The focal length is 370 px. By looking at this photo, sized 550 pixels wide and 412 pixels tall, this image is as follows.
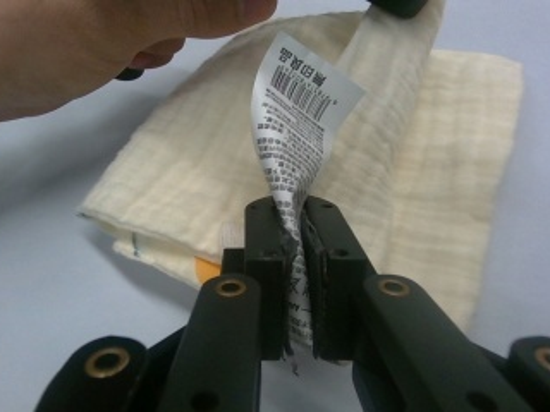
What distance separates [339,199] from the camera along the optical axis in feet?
0.414

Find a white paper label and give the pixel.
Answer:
(305, 103)

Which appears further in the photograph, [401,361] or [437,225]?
[437,225]

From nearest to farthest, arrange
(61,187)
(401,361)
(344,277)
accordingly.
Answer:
(401,361) < (344,277) < (61,187)

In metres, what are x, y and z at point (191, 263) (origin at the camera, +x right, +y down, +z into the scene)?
(-0.029, 0.020, 0.128)

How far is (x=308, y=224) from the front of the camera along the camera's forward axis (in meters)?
0.092

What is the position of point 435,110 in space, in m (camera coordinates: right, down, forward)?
(0.073, -0.043, 0.173)

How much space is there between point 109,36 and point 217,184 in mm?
67

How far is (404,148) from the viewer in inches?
6.55

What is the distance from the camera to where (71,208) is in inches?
7.45

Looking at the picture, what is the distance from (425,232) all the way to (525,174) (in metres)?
0.055

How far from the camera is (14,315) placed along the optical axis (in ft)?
0.528

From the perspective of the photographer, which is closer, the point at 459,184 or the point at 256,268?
the point at 256,268

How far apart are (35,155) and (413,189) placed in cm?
21.3

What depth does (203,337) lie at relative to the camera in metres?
0.058

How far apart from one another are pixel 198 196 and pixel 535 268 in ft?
0.396

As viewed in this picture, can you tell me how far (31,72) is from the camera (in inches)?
5.60

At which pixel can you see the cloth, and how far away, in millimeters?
(210, 172), 146 millimeters

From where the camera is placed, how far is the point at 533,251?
0.136 meters
